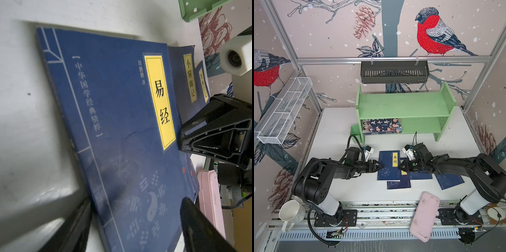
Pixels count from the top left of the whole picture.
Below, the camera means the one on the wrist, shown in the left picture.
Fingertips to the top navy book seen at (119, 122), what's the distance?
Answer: Approximately 5.5 centimeters.
